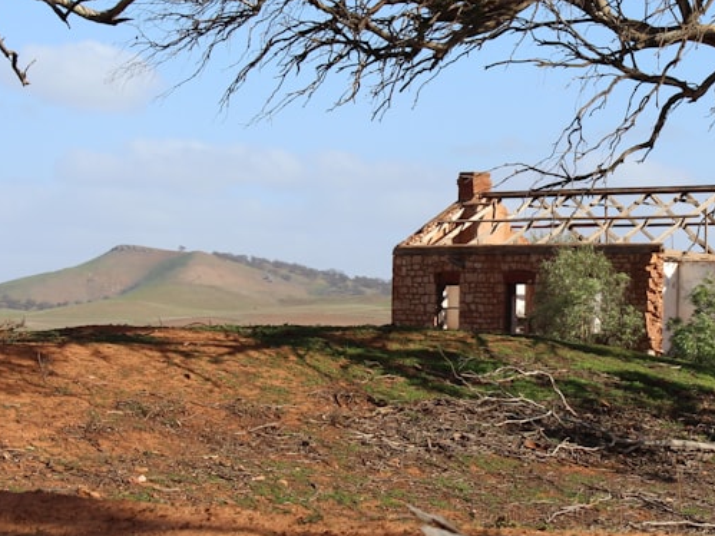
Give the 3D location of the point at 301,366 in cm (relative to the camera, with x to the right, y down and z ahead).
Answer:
(-65, 116, 1621)

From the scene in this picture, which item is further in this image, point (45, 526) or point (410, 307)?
point (410, 307)

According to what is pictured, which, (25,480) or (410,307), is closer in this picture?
(25,480)

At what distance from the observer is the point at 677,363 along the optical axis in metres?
18.9

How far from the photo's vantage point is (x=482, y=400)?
50.5ft

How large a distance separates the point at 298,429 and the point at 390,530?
5.56m

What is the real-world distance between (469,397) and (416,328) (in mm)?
3448

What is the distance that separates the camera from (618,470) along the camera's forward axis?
13463 millimetres

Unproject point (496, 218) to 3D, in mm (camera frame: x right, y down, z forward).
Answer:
(3128, -1109, 30276)

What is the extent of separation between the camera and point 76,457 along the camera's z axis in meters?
12.1

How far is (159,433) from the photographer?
13.2 metres

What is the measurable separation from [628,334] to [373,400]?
10.2m

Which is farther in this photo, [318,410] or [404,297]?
[404,297]

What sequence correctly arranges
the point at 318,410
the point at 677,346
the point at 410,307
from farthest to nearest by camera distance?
1. the point at 410,307
2. the point at 677,346
3. the point at 318,410

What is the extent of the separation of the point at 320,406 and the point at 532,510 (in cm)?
404

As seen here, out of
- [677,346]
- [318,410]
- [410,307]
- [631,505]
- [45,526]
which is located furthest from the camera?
[410,307]

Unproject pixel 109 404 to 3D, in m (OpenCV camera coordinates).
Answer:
(-2.46, 1.36, 13.92)

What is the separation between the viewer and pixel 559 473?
13.2m

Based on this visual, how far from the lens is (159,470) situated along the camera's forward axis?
11.8m

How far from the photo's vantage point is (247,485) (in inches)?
448

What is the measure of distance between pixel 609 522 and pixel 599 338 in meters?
13.7

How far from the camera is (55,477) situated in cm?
1121

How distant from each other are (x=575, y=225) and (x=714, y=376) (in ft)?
33.3
